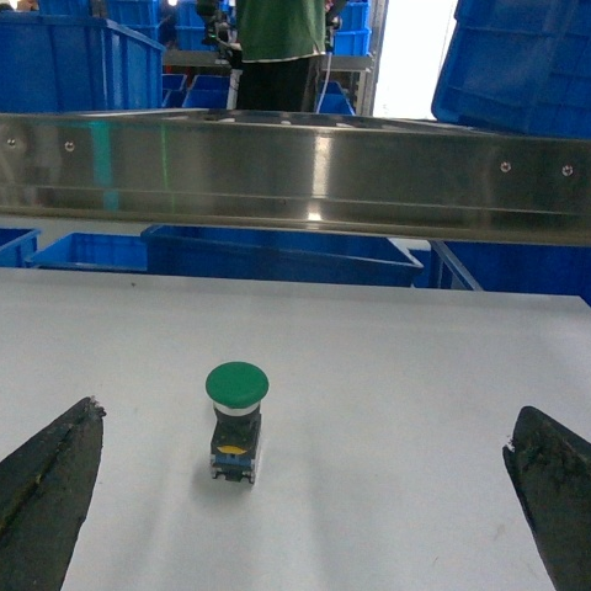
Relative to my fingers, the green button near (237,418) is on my left.
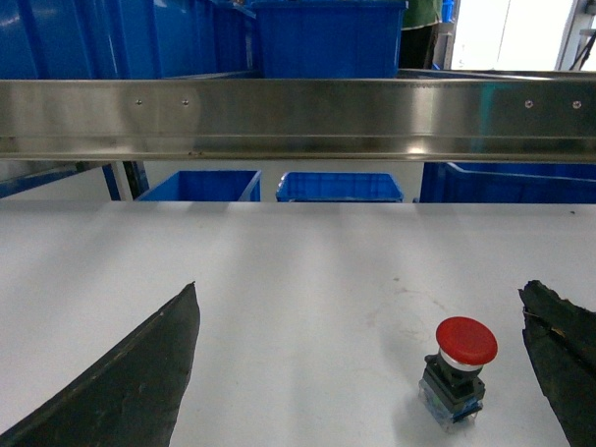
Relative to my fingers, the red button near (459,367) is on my right.
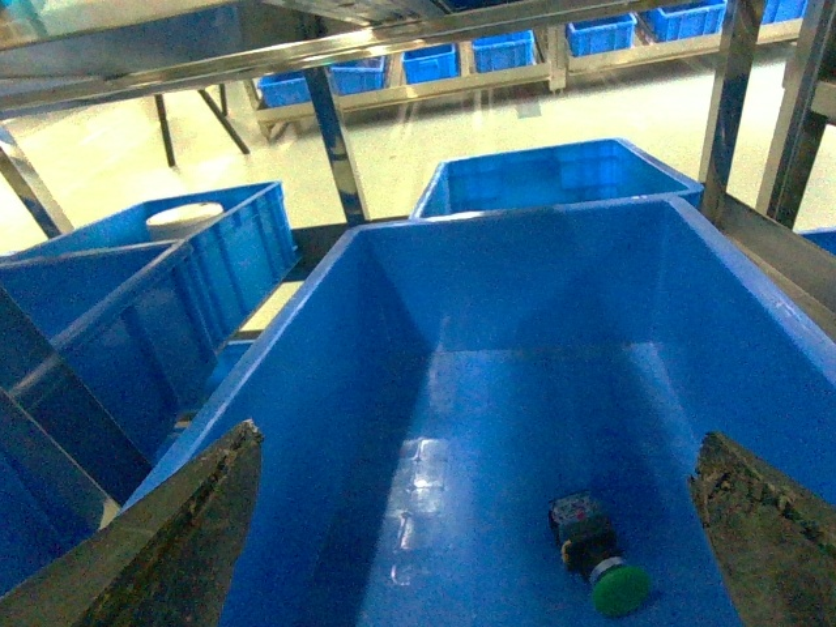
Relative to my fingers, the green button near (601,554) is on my right.
